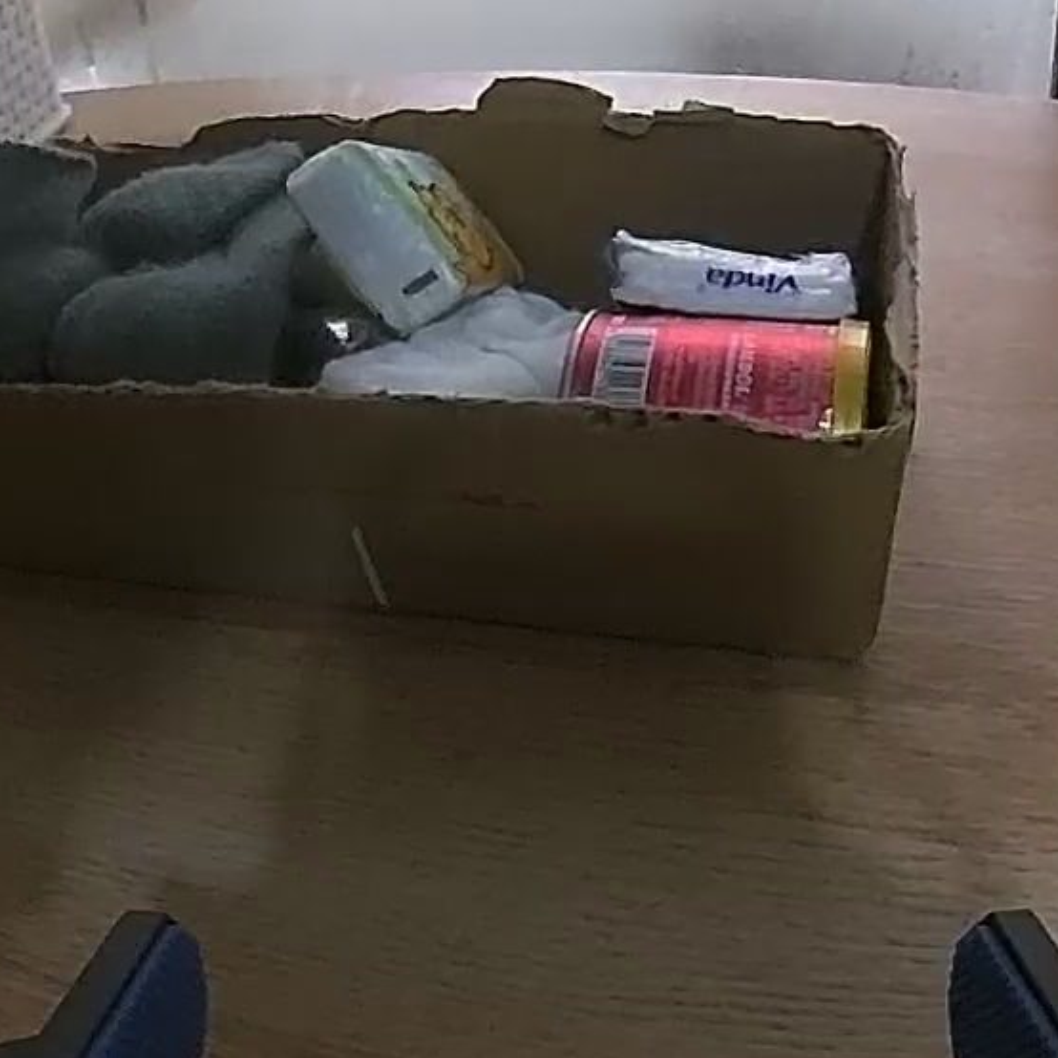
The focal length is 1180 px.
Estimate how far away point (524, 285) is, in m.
0.323
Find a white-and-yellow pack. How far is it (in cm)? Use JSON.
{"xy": [405, 235], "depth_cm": 24.9}
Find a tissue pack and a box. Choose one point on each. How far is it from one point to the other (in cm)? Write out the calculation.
Tissue pack: pixel (734, 277), depth ≈ 24.2 cm
Box: pixel (405, 522), depth ≈ 23.9 cm
Offset across the image ≈ 8.6 cm
Depth offset = 24.2 − 23.9 = 0.3 cm
Total distance = √(offset across the image² + depth offset²) = √(8.6² + 0.3²) = 8.6 cm
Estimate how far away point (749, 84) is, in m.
0.470
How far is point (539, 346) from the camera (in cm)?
26.2
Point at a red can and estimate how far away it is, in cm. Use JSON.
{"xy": [715, 369], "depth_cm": 22.7}
